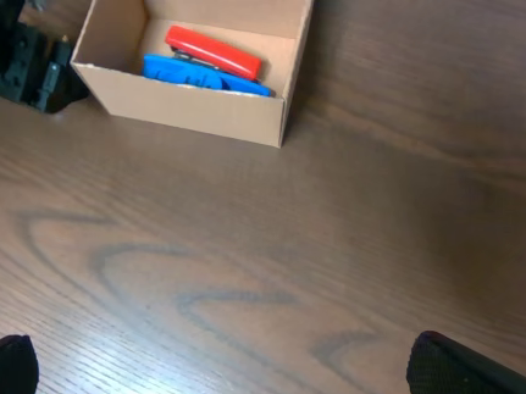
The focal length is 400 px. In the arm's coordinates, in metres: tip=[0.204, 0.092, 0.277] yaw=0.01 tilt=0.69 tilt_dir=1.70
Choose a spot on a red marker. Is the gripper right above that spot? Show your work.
Red marker: pixel (188, 42)
Where the gripper would land: (249, 332)
Gap right in the picture ~ -0.056 m
Gap up in the picture ~ 0.285 m
Picture right, in the arm's axes = (cos(yaw), sin(yaw)) = (cos(0.01), sin(0.01)) = (1.000, 0.010)
Picture up, in the arm's axes = (-sin(yaw), cos(yaw)) = (-0.010, 1.000)
Move = gap right * picture right + gap up * picture up = -0.056 * (1.000, 0.010) + 0.285 * (-0.010, 1.000) = (-0.059, 0.284) m
New position = tip + move = (0.204, 0.092) + (-0.059, 0.284) = (0.145, 0.376) m
Length of the move = sqrt((-0.059)**2 + 0.284**2) = 0.290 m
Lined up (within 0.02 m)? 0.290 >= 0.02, so no
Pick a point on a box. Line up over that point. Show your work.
Box: pixel (261, 26)
Where the gripper would land: (249, 332)
Gap right in the picture ~ 0.019 m
Gap up in the picture ~ 0.319 m
Picture right, in the arm's axes = (cos(yaw), sin(yaw)) = (cos(0.01), sin(0.01)) = (1.000, 0.010)
Picture up, in the arm's axes = (-sin(yaw), cos(yaw)) = (-0.010, 1.000)
Move = gap right * picture right + gap up * picture up = 0.019 * (1.000, 0.010) + 0.319 * (-0.010, 1.000) = (0.016, 0.319) m
New position = tip + move = (0.204, 0.092) + (0.016, 0.319) = (0.220, 0.411) m
Length of the move = sqrt(0.016**2 + 0.319**2) = 0.319 m
Lined up already (within 0.02 m)? 0.319 >= 0.02, so no
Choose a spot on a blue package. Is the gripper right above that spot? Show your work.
Blue package: pixel (166, 68)
Where the gripper would land: (249, 332)
Gap right in the picture ~ -0.080 m
Gap up in the picture ~ 0.264 m
Picture right, in the arm's axes = (cos(yaw), sin(yaw)) = (cos(0.01), sin(0.01)) = (1.000, 0.010)
Picture up, in the arm's axes = (-sin(yaw), cos(yaw)) = (-0.010, 1.000)
Move = gap right * picture right + gap up * picture up = -0.080 * (1.000, 0.010) + 0.264 * (-0.010, 1.000) = (-0.083, 0.263) m
New position = tip + move = (0.204, 0.092) + (-0.083, 0.263) = (0.121, 0.355) m
Length of the move = sqrt((-0.083)**2 + 0.263**2) = 0.276 m
Lined up (within 0.02 m)? 0.276 >= 0.02, so no
